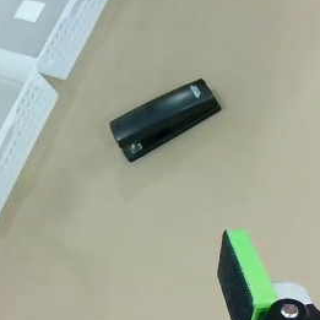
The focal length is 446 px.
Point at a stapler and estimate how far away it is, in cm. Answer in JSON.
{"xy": [166, 119], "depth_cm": 45.6}
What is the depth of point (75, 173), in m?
0.529
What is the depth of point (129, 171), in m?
0.496
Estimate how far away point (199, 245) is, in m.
0.428
